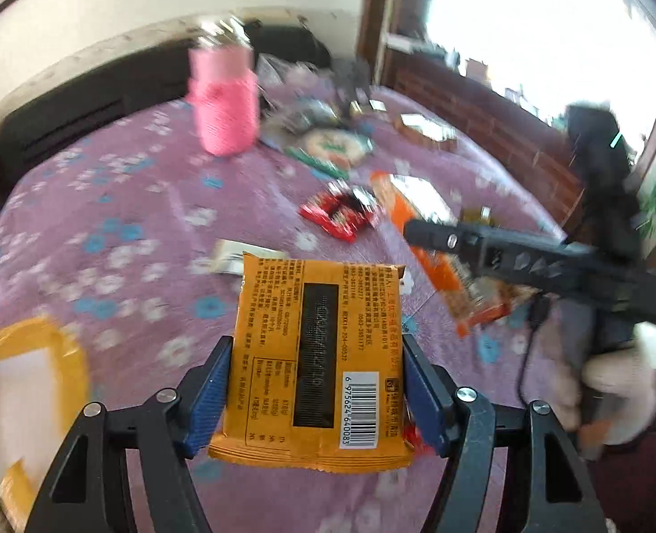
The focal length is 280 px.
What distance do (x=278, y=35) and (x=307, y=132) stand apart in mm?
1205

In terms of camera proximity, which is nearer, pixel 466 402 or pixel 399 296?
pixel 466 402

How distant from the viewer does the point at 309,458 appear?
0.08 metres

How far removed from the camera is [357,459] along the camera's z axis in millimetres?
78

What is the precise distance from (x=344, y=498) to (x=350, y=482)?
11 mm

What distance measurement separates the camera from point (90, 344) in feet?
0.51

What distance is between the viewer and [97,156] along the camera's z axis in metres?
0.32

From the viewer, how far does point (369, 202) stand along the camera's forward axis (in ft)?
0.89

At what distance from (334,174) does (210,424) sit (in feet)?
0.94

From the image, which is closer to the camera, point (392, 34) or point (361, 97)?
point (361, 97)

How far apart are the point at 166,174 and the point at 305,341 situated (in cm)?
30.5

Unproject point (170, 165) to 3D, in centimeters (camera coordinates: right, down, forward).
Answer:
(-20.3, -13.2, 30.2)

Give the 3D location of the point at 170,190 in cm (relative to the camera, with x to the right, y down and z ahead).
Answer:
(-17.1, -8.3, 26.0)

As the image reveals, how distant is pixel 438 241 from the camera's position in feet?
0.49

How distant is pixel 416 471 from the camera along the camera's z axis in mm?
137

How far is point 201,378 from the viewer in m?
0.08

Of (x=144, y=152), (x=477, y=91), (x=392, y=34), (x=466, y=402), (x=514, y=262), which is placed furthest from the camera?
(x=392, y=34)

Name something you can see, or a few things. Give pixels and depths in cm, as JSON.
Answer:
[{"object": "purple flowered cloth", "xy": [105, 206], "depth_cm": 24.7}, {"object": "yellow cracker pack", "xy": [285, 314], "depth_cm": 10.6}]
